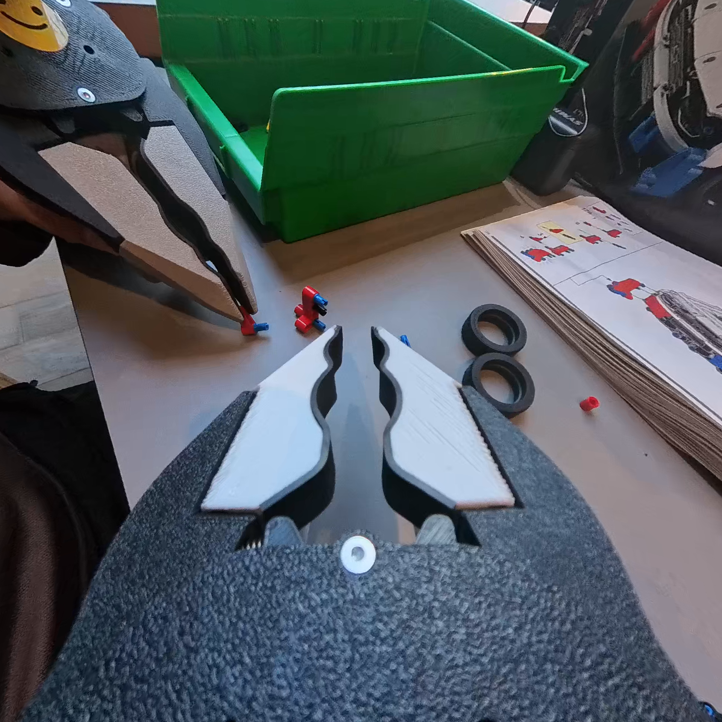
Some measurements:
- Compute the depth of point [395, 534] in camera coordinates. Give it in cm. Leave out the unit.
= 15.1
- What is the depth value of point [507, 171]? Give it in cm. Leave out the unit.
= 32.4
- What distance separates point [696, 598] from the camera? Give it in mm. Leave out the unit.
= 155
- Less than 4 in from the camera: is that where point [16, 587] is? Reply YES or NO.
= NO.
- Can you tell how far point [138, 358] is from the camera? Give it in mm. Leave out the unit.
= 179
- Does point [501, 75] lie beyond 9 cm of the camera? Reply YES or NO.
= YES.
